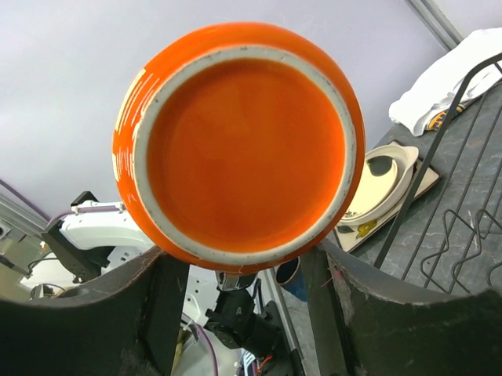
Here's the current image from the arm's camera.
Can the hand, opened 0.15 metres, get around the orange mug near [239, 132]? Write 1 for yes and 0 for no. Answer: 1
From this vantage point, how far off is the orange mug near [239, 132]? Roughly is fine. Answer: Looks like 9 centimetres.
